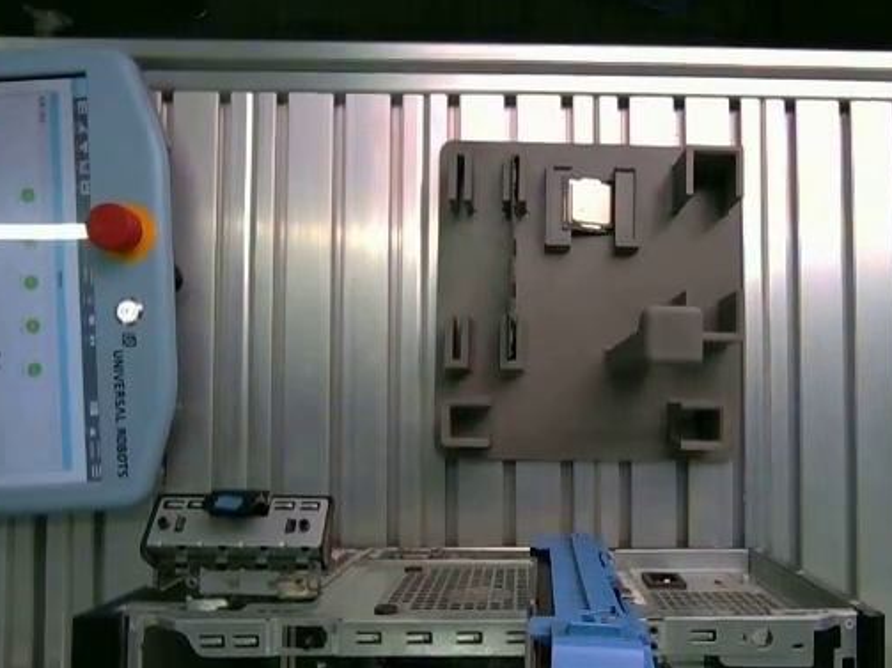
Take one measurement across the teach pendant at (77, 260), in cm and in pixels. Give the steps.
Real span: about 29.2 cm
Edges: (77, 48), (77, 509)
Apparent span = 509 - 48 = 461 px
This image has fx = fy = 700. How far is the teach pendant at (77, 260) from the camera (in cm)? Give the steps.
Depth = focal length * real span / apparent span = 700 * 29.2 / 461 = 44.3 cm
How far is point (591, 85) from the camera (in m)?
0.490
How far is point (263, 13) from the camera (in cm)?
130.4
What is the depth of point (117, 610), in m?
0.311
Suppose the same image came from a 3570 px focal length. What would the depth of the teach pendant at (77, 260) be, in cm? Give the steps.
Depth = focal length * real span / apparent span = 3570 * 29.2 / 461 = 226.1 cm
